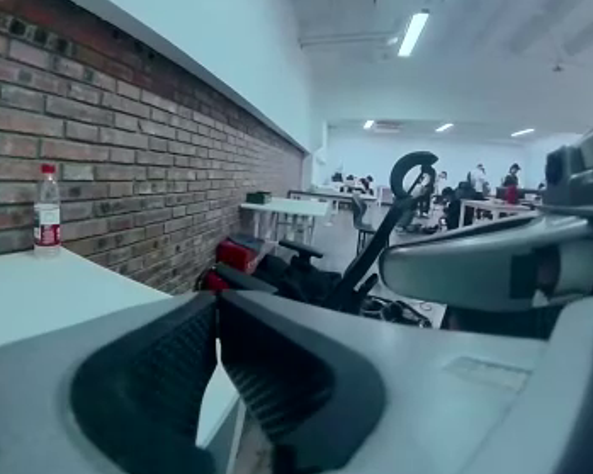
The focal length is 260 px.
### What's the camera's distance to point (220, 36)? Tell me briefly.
I'd say 90.3cm.

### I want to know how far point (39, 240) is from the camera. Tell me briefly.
It's 39.9cm away.

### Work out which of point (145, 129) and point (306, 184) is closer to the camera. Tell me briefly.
Pretty sure it's point (145, 129).

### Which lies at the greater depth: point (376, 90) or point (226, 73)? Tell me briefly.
That's point (376, 90).

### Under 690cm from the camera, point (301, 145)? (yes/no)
Yes.

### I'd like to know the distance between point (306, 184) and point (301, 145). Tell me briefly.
They're about 112.1cm apart.

